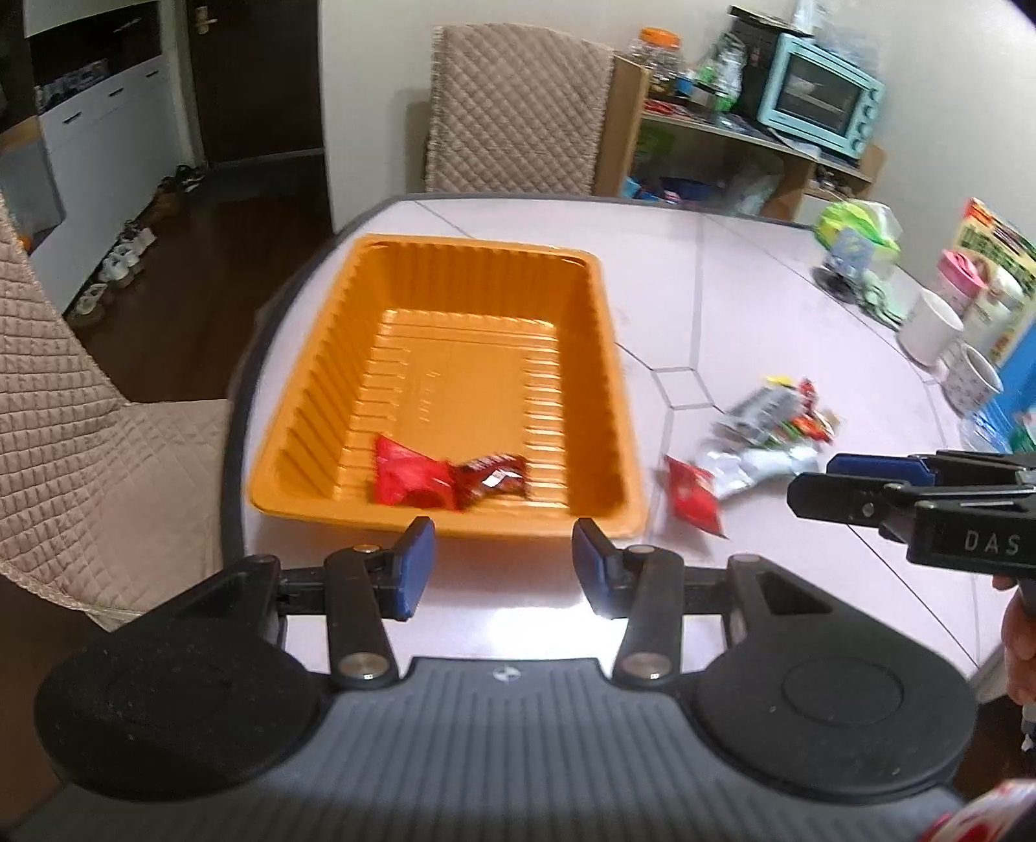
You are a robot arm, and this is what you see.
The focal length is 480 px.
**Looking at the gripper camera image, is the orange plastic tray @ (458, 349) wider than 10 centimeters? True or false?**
True.

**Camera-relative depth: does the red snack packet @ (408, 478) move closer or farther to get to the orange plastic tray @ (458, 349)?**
Farther.

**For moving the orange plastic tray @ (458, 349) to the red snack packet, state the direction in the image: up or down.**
Down.

